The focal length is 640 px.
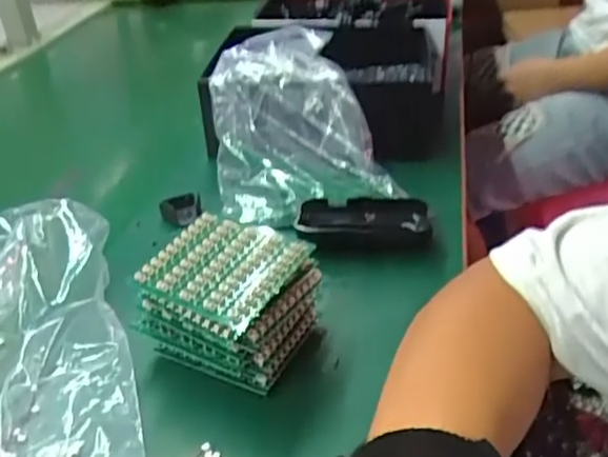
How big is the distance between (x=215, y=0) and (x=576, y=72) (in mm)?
919

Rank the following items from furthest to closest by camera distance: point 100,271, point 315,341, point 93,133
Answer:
point 93,133
point 100,271
point 315,341

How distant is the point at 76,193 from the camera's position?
116.1 centimetres

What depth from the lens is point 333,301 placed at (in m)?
0.48

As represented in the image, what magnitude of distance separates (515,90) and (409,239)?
774 millimetres

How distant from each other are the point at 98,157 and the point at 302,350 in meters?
0.77

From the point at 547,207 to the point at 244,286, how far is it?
2.983ft

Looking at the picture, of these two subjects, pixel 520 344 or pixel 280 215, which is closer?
pixel 520 344

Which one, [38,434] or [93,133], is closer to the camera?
[38,434]

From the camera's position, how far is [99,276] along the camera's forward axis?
1.610 ft

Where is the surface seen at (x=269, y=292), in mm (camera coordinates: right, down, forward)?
(-20, 38, 381)

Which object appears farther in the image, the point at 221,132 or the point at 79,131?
the point at 79,131

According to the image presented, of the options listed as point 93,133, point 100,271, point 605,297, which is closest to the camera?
point 605,297

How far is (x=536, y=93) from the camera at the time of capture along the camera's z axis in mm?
1164

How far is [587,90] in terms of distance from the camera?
1.10m

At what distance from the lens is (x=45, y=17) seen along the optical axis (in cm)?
212.6

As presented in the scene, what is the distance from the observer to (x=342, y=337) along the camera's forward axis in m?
0.45

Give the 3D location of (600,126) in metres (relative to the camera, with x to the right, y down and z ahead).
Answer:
(0.489, -0.168, 1.063)

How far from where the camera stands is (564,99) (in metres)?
1.12

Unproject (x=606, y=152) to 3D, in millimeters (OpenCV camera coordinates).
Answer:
(508, -128, 1081)

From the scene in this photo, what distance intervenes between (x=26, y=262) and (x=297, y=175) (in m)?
0.25

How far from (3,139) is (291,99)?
0.71 meters

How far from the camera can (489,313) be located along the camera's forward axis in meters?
0.34
